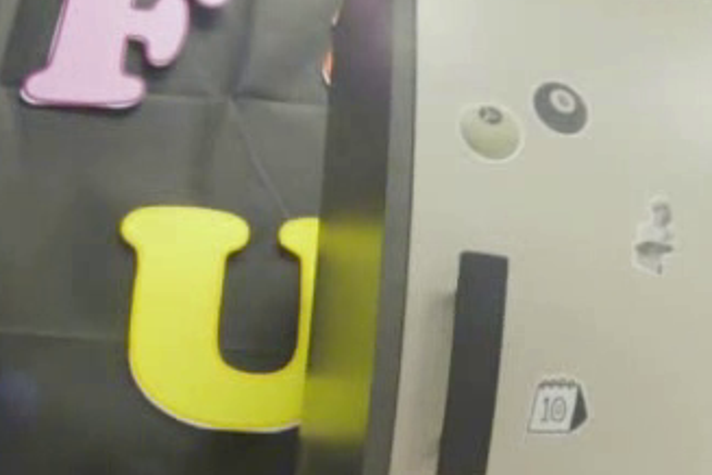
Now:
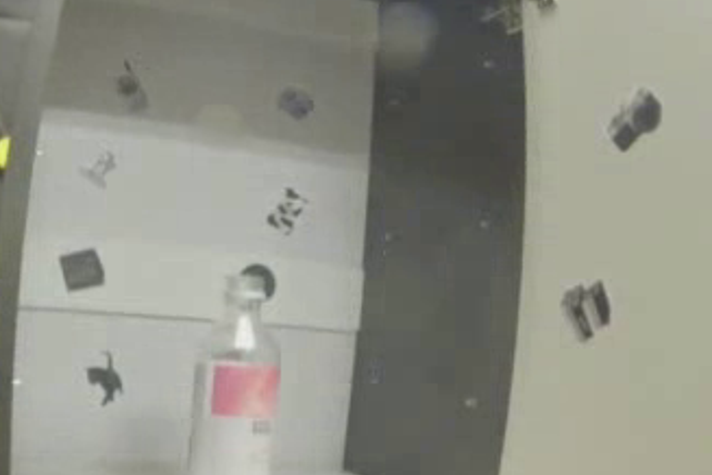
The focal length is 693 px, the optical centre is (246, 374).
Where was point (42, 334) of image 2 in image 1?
hidden
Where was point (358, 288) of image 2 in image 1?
hidden
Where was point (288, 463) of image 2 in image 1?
out of view
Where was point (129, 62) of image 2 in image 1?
hidden
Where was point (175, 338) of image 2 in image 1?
hidden
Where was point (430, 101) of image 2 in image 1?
hidden
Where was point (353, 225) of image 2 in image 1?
hidden
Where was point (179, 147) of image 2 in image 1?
hidden
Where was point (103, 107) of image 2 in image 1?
hidden
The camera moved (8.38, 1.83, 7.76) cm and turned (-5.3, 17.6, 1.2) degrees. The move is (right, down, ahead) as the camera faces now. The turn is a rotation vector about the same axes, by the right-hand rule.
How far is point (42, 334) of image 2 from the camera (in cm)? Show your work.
Match in image 1: hidden, so can't triangulate
Estimated depth ≈ 65.2 cm
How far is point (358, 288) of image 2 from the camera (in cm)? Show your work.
Match in image 1: hidden, so can't triangulate
Estimated depth ≈ 75.0 cm
